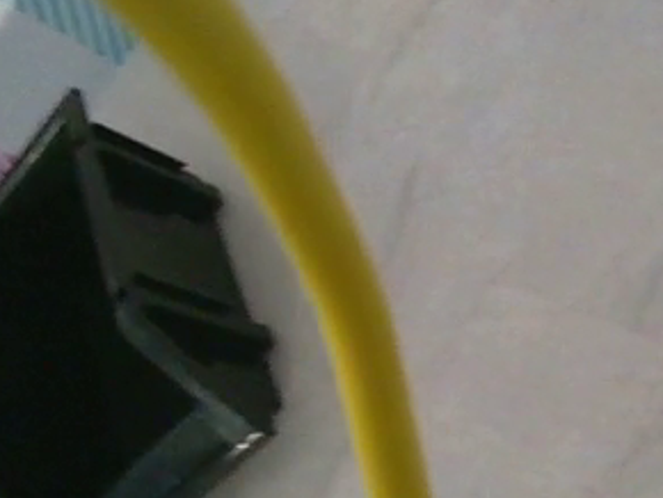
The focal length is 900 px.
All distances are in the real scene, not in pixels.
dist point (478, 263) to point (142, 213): 150 mm
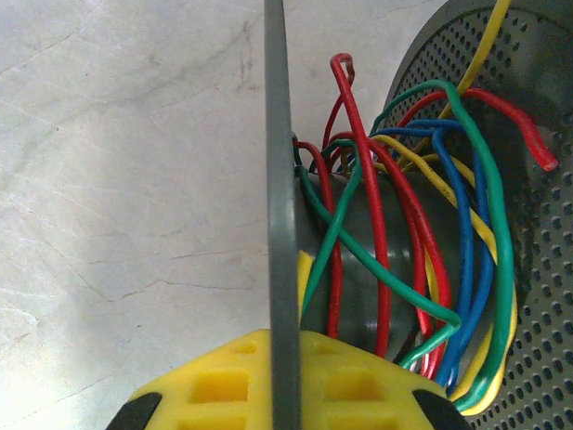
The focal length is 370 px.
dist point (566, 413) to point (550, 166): 57 mm
